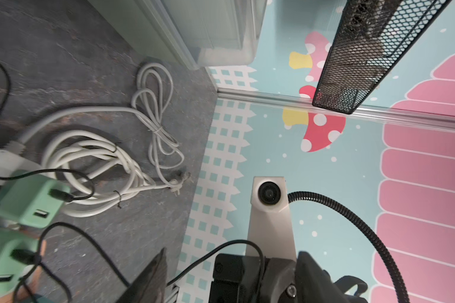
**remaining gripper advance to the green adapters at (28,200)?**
7.5 cm.

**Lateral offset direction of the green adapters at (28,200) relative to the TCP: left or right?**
Left.

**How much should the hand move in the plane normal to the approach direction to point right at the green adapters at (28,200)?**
Left: 17.4 cm, down: 2.3 cm.

